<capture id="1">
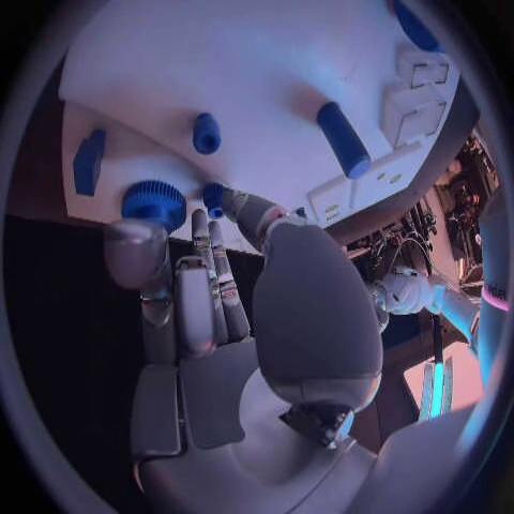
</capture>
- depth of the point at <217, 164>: 9.1 cm
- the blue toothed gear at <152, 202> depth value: 9.4 cm
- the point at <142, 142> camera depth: 6.0 cm
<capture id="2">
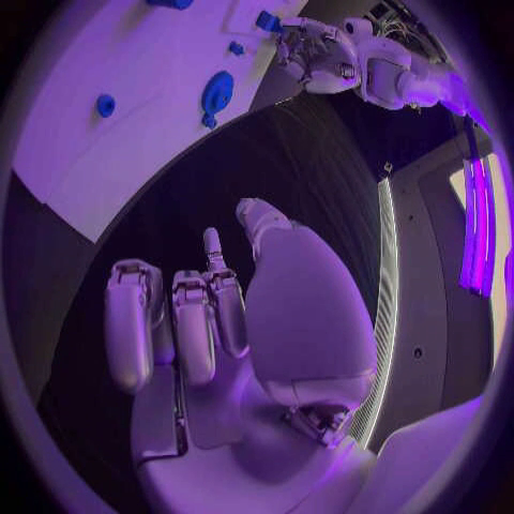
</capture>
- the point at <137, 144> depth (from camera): 11.7 cm
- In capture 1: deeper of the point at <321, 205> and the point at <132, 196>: The point at <321, 205>
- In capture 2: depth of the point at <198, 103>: 15.5 cm
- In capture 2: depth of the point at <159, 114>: 11.5 cm
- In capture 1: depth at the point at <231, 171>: 10.1 cm
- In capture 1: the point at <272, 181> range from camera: 12.7 cm
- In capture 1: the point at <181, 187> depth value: 10.5 cm
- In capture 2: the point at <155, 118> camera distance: 11.4 cm
